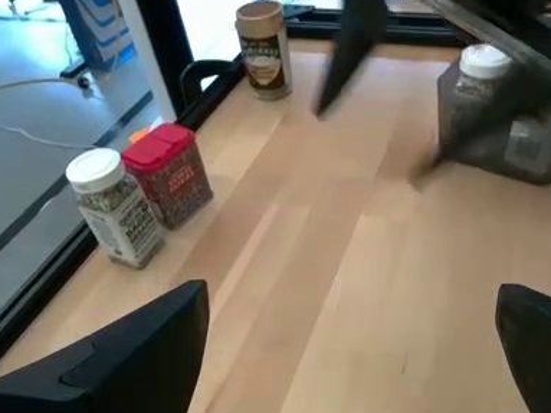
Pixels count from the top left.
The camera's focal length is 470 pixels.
Tell me whether the white-lidded jar near <114, 206> needs to go down or up in the image to reach the tan cylinder near <261, 26>.
Answer:
up
Horizontally, relative to the white-lidded jar near <114, 206>, is the tan cylinder near <261, 26> left or right in the picture?
Answer:
right
Do you think the white-lidded jar near <114, 206> is too wide for the gripper fingers if they open to 20 millimeters? Write 1 for yes and 0 for no.
Answer:
1
If the gripper fingers can only open to 86 millimeters, is the tan cylinder near <261, 26> too wide to fit between them? Write 1 for yes and 0 for no.
Answer:
0
